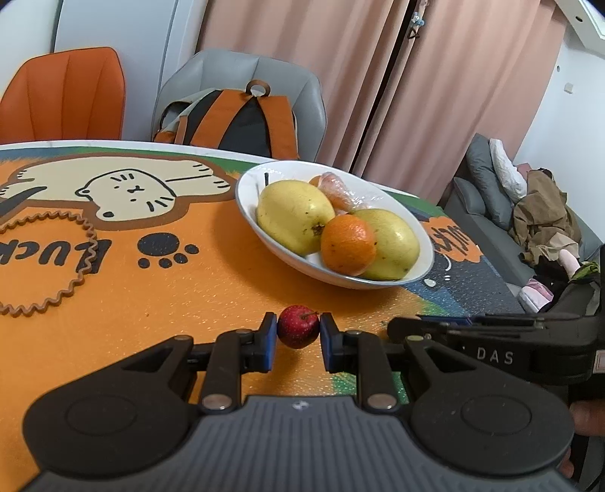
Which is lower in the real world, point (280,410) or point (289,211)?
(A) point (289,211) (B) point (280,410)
(A) point (289,211)
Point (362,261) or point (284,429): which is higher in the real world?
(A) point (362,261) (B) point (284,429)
(B) point (284,429)
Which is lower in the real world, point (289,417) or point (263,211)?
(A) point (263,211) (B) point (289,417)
(A) point (263,211)
